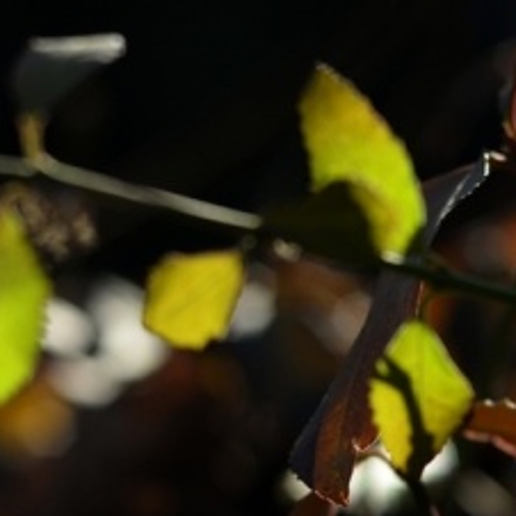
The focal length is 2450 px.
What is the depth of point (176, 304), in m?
0.34
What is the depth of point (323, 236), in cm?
29.1
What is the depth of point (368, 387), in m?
0.30
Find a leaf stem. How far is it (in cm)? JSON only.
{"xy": [149, 199], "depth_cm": 32.7}
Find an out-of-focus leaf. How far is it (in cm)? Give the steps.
Pixel: (355, 373)
Edges: (309, 487), (464, 167)
Size in pixels = sqrt((464 - 309)^2 + (487 - 167)^2) = 356 px
True size: about 4.4 cm
Distance from the camera = focal length * true size / size in pixels = 2450 * 4.4 / 356 = 30.3 cm
